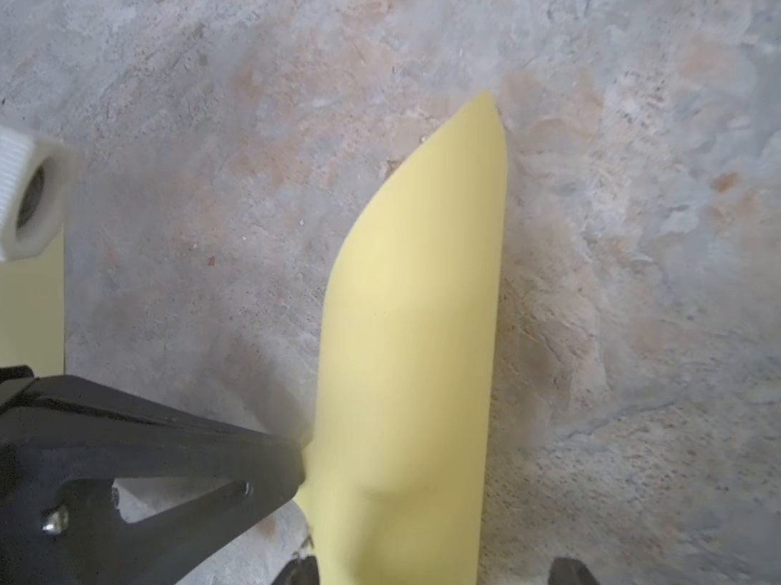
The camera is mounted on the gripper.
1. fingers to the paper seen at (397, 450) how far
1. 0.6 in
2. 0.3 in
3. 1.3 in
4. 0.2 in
3
